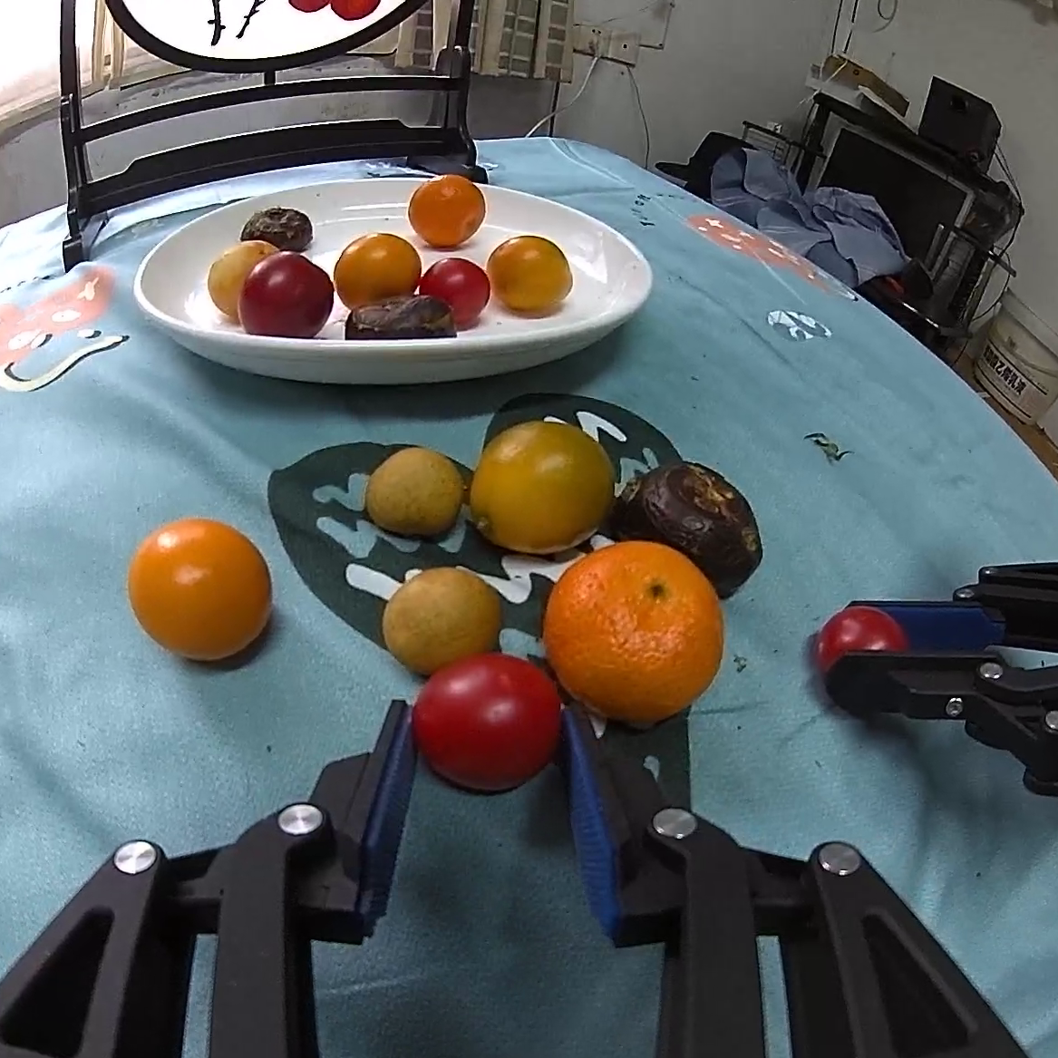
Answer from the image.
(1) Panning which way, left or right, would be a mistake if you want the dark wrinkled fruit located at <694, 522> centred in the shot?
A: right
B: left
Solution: B
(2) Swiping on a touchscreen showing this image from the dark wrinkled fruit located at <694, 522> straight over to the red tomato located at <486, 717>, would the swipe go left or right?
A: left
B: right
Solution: A
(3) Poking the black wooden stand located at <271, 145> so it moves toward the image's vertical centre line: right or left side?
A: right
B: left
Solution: B
